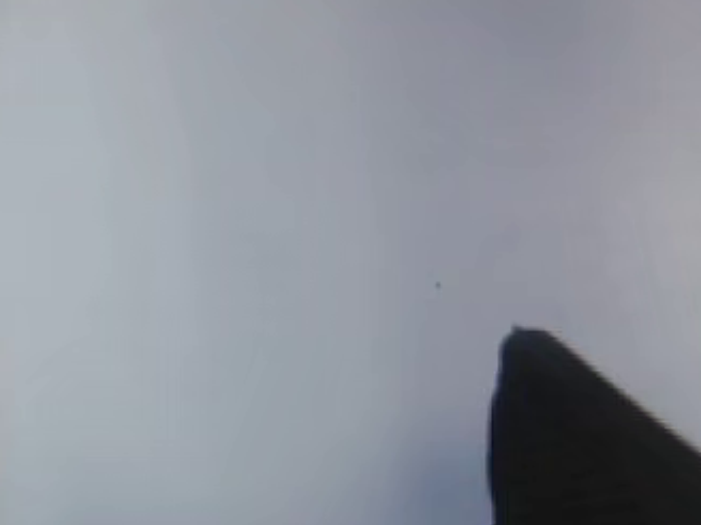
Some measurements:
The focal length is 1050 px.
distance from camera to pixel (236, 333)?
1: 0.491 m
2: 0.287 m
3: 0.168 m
2
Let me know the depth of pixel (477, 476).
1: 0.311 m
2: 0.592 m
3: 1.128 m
1
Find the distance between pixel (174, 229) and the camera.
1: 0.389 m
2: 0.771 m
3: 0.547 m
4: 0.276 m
4
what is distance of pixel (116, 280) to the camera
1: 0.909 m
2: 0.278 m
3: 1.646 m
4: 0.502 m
2
